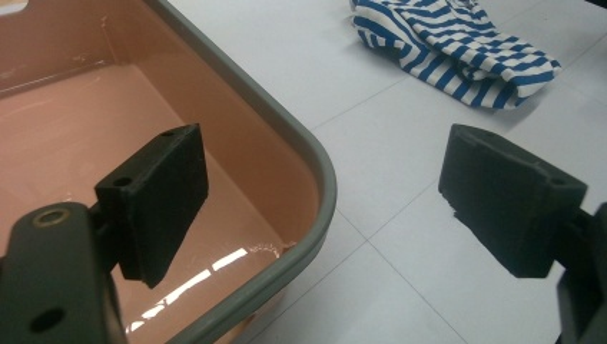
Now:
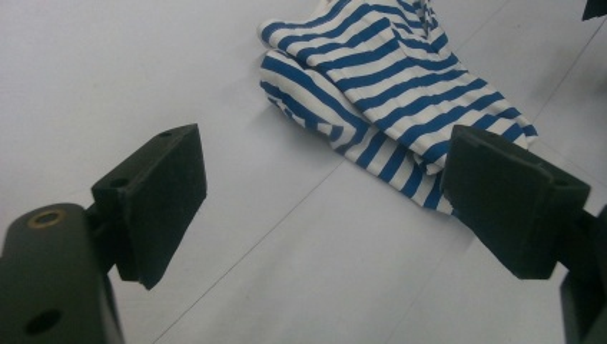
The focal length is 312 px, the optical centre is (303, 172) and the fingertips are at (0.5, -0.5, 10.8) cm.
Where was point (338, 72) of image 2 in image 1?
[408, 14]
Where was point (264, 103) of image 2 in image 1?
[353, 40]
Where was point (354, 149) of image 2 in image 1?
[417, 67]
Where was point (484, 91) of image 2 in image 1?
[517, 42]
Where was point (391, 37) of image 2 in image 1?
[444, 5]
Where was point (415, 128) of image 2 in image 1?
[465, 47]
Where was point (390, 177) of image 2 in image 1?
[444, 85]
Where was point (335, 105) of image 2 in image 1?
[406, 31]
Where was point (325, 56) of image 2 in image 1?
[399, 7]
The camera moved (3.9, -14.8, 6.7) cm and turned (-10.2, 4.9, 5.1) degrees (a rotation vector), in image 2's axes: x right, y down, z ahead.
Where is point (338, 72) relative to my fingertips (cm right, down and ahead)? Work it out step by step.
Same point in image 1: (408, 14)
Lens distortion: small
Without the rotation = (408, 14) rotated by (10.2, -4.9, -5.1) degrees = (371, -67)
Shift in y = -67 - 72 = -139 px
Pixels from centre = -67 - 172 = -239 px
Depth = (focal length × move down - pixels from centre × move ahead) / shift = (312 × (-14.8) - (-239) × 6.7) / (-139) = (-4617.6 - (-1601.3)) / (-139) = -3016.3 / (-139) = 21.7 cm
Right of the camera = (x - centre x) × depth / focal length = (338 - 303) × 21.7 / 312 = 2.4 cm
Down from the camera = (y - centre y) × depth / focal length = (72 - 172) × 21.7 / 312 = -7.0 cm
From the fingertips = (right, down, depth) - fingertips = (2.4, -7.0, 21.7) - (0.5, -0.5, 10.8) = (1.9, -6.5, 10.9) cm
Between the fingers? no
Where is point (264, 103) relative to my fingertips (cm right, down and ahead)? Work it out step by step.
Same point in image 1: (353, 40)
Lens distortion: small
Without the rotation = (353, 40) rotated by (10.2, -4.9, -5.1) degrees = (314, -33)
Shift in y = -33 - 103 = -136 px
Pixels from centre = -33 - 172 = -205 px
Depth = (focal length × move down - pixels from centre × move ahead) / shift = (312 × (-14.8) - (-205) × 6.7) / (-136) = (-4617.6 - (-1373.5)) / (-136) = -3244.1 / (-136) = 23.9 cm
Right of the camera = (x - centre x) × depth / focal length = (264 - 303) × 23.9 / 312 = -3.0 cm
Down from the camera = (y - centre y) × depth / focal length = (103 - 172) × 23.9 / 312 = -5.3 cm
From the fingertips = (right, down, depth) - fingertips = (-3.0, -5.3, 23.9) - (0.5, -0.5, 10.8) = (-3.5, -4.8, 13.1) cm
Between the fingers? no
